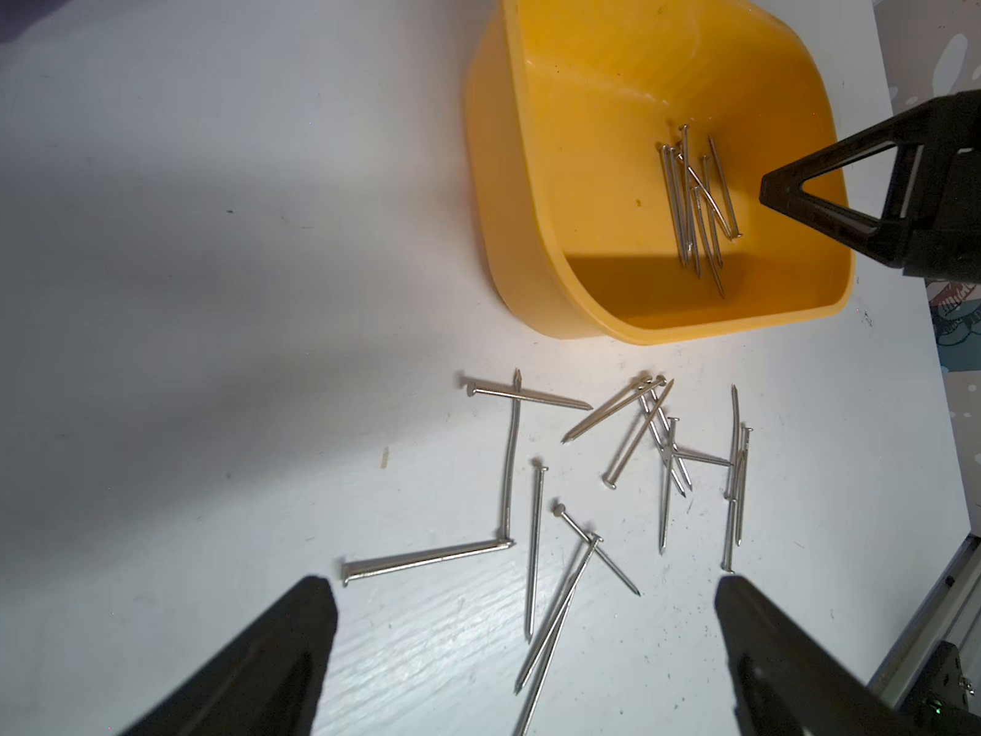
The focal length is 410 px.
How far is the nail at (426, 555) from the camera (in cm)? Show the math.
Real size ≈ 6.4 cm
Opposite edges: (340, 575), (496, 539)
Size in pixels = √((496 - 340)² + (575 - 539)²) = 160 px
Depth = focal length × real size / size in pixels = 410 × 6.4 / 160 = 16.4 cm
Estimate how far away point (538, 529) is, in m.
0.198
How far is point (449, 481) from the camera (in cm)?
17.9
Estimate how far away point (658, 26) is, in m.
0.217
